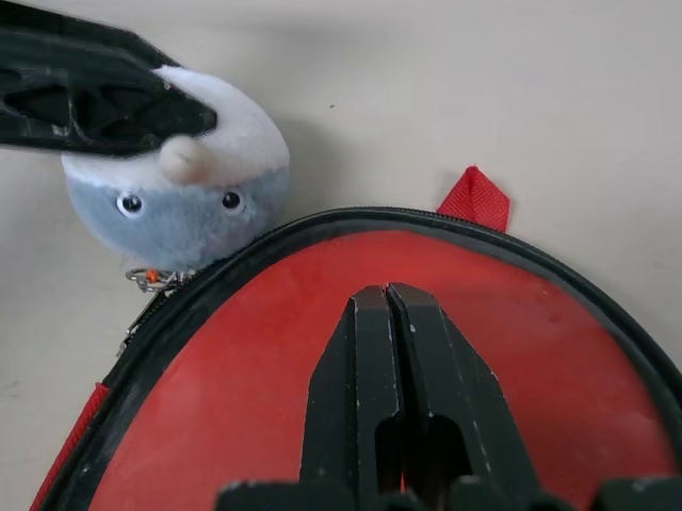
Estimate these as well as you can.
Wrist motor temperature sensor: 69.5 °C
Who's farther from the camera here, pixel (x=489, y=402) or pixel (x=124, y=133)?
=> pixel (x=124, y=133)
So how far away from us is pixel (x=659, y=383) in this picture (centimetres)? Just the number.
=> 11.2
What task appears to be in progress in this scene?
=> Apparently opening or closing a zipped case
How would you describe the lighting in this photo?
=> Soft and fairly even
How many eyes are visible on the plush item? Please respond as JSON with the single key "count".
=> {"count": 2}
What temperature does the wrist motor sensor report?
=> 69.5 °C
